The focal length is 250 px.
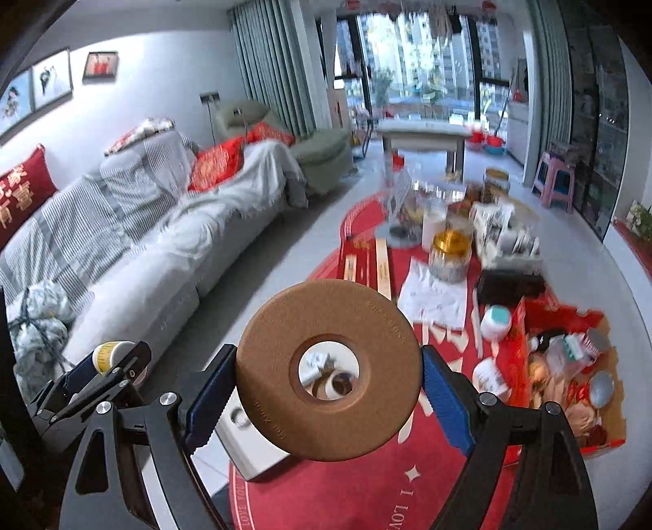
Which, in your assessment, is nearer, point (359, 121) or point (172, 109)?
point (172, 109)

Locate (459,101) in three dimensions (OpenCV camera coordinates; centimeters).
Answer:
(195.7, -265.7, 267.6)

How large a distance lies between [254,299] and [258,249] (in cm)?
44.3

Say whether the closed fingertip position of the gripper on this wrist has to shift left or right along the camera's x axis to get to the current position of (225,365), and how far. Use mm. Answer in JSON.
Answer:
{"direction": "left", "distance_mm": 44}

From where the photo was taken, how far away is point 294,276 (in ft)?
4.37

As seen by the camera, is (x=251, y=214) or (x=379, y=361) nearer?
(x=379, y=361)

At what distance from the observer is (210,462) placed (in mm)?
648

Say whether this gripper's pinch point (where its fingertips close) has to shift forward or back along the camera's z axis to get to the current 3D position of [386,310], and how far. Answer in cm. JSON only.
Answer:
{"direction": "back", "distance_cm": 2.3}

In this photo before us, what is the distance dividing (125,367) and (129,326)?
0.80 m

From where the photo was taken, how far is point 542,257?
0.41m

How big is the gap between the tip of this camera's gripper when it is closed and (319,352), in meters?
0.35

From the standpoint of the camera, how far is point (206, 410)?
7.3 centimetres

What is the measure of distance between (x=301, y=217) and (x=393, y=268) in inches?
51.88

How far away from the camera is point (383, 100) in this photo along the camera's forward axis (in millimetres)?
3100

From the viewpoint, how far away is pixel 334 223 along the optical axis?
66.53 inches

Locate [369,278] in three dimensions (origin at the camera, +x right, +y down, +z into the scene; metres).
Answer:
(0.092, -0.002, 0.566)

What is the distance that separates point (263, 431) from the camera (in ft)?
0.30

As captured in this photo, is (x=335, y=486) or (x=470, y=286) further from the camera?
(x=470, y=286)

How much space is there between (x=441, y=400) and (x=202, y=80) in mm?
2696

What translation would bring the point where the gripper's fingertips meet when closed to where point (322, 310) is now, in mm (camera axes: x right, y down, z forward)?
(-4, -23, -23)

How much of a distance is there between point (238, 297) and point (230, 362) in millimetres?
1237

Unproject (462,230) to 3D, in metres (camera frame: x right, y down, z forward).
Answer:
(0.350, -0.128, 0.585)

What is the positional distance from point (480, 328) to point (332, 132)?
218.2 cm

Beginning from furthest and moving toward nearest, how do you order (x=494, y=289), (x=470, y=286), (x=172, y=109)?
(x=172, y=109) > (x=470, y=286) > (x=494, y=289)

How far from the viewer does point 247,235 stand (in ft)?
4.34

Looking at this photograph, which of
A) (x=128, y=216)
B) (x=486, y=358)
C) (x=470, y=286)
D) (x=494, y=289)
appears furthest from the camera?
(x=128, y=216)

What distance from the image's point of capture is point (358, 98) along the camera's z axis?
3.16 meters
